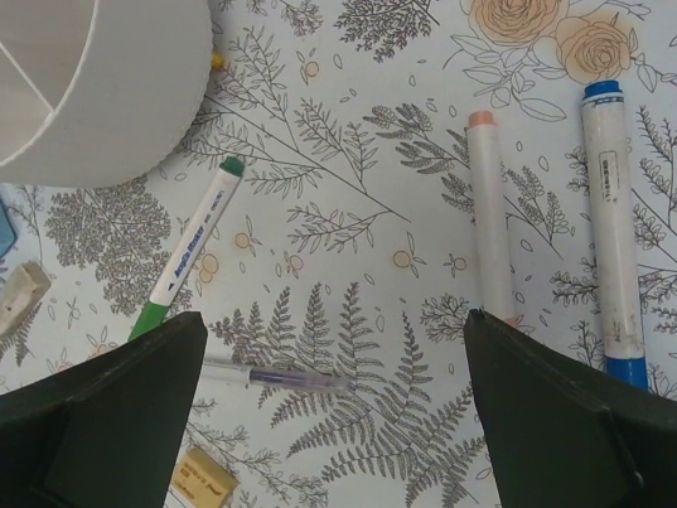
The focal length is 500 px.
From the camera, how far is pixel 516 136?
22.2 centimetres

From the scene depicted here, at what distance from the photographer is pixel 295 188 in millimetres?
258

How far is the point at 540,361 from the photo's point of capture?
0.101 m

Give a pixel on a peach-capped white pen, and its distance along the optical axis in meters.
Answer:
[487,216], 0.220 meters

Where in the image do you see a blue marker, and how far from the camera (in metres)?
(612,235), 0.199 metres

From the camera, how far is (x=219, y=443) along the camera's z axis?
27.8cm

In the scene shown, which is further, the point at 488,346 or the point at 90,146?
the point at 90,146

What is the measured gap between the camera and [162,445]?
0.373ft

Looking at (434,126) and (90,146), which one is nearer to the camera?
(90,146)

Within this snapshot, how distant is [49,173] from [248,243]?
0.099 meters

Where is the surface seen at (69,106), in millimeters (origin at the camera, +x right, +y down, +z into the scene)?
(-102, -56, 187)

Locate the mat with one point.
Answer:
(335, 329)

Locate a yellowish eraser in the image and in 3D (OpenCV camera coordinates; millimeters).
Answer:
(206, 480), at (-72, 124, 267)

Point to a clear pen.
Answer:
(275, 380)

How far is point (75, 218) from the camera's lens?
307mm

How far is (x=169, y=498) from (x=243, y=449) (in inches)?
2.47

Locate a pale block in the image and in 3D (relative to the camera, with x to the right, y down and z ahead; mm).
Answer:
(13, 300), at (-207, 30, 311)

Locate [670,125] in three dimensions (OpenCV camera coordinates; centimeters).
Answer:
(13.6, -5.3, 20.2)

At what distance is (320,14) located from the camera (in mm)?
251

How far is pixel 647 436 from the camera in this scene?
0.061 m

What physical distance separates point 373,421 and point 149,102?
0.603 feet

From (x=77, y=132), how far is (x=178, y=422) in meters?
0.135

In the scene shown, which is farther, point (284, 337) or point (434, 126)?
point (284, 337)
